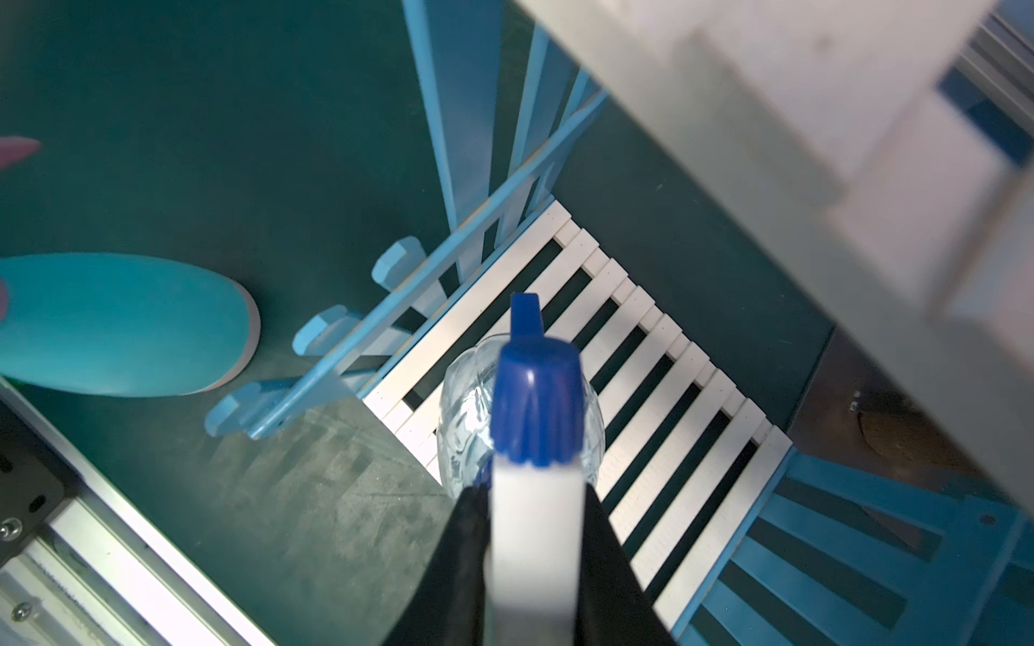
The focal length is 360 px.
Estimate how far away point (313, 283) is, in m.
0.29
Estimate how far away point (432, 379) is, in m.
0.28
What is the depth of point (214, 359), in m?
0.24
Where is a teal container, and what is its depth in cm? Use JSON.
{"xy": [113, 324], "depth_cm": 17.6}
